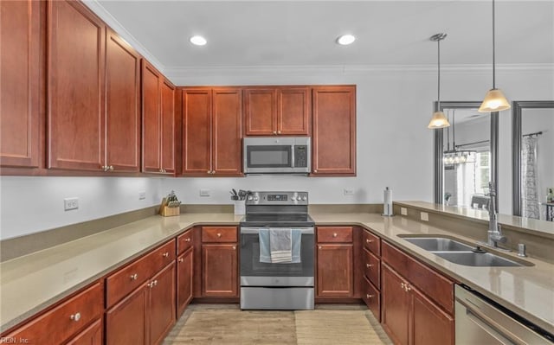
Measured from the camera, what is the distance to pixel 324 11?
2182mm

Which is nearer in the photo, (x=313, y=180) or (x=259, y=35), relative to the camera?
(x=259, y=35)

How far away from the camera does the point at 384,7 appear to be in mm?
2133

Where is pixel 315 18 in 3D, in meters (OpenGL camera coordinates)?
(0.32, 1.30, -2.27)

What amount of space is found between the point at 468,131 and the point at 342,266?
236cm

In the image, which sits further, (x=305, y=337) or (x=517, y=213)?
(x=517, y=213)

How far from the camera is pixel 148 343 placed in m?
1.81

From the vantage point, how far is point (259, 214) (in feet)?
10.8

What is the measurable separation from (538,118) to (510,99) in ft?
1.35

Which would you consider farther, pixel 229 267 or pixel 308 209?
pixel 308 209

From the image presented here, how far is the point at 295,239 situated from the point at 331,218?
0.55m

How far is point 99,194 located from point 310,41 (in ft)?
7.80

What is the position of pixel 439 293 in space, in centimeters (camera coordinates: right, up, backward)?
(88, -66, -147)

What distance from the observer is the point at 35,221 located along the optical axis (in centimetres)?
166

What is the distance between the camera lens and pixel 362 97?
3.39 m

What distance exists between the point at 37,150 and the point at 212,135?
1943 millimetres

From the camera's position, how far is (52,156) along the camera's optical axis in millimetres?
1345

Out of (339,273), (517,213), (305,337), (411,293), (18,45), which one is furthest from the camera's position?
(517,213)

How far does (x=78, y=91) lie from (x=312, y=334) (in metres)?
2.50

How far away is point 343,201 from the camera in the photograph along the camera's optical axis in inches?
134

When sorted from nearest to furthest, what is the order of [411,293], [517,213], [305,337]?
[411,293] → [305,337] → [517,213]

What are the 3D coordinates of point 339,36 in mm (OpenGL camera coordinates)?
(596, 1291, -2566)

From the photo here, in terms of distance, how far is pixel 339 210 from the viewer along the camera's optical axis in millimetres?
3383
